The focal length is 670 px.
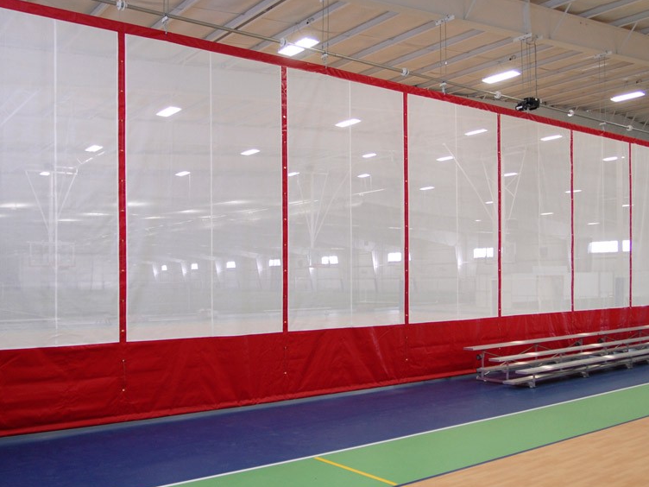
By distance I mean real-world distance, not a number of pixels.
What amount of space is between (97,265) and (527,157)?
8108mm

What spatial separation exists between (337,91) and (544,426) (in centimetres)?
533

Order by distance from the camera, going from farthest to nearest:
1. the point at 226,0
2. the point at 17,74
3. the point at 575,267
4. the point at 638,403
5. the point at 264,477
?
the point at 575,267 > the point at 226,0 > the point at 638,403 > the point at 17,74 > the point at 264,477

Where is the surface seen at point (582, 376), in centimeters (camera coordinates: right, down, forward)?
(426, 219, 1097)

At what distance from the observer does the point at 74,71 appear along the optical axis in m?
7.47

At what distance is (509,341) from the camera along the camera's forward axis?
1177 centimetres

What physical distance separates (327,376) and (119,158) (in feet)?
13.3

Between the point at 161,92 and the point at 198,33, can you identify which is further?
the point at 198,33

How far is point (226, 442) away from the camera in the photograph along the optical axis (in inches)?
264

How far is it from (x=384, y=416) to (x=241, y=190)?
333 centimetres

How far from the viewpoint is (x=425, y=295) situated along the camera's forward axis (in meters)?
10.6

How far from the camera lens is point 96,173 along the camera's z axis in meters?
7.59

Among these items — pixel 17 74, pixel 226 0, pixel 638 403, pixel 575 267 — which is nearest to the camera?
pixel 17 74

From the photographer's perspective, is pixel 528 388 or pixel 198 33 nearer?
pixel 528 388

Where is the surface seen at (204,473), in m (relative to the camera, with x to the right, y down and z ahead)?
(-0.99, 1.92, 5.67)

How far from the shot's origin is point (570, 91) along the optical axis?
16979mm

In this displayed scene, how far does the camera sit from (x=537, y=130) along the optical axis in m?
12.5

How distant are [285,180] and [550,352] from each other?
5.14m

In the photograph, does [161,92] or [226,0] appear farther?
[226,0]

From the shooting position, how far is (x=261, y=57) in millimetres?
8857

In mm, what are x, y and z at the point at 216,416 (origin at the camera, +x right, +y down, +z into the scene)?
(-1269, 2031, 7963)

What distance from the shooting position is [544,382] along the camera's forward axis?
33.9 ft

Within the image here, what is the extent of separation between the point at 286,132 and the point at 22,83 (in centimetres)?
333
